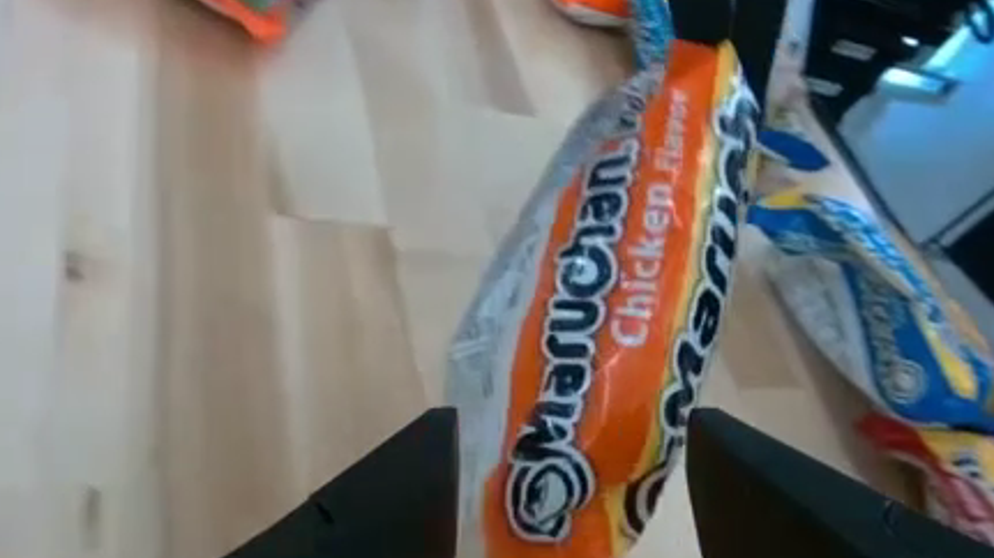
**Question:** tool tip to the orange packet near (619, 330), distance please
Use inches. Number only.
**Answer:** 0.7

